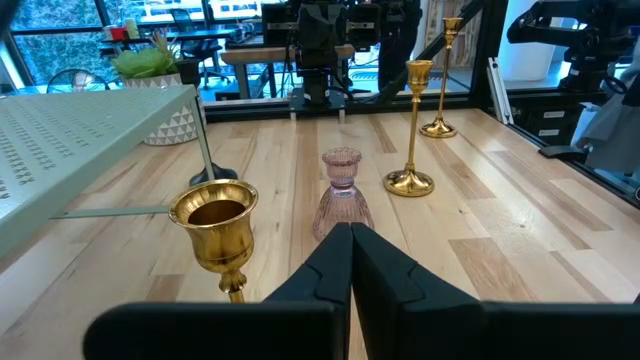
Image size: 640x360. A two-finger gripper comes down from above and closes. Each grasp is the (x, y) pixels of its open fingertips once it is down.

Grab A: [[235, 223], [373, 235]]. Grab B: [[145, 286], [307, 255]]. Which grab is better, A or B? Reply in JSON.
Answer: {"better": "B", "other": "slips"}

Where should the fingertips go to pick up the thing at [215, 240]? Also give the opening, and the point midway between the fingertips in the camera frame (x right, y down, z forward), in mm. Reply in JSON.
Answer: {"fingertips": [[159, 280], [291, 240]], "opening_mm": 55, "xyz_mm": [-39, 32, 136]}

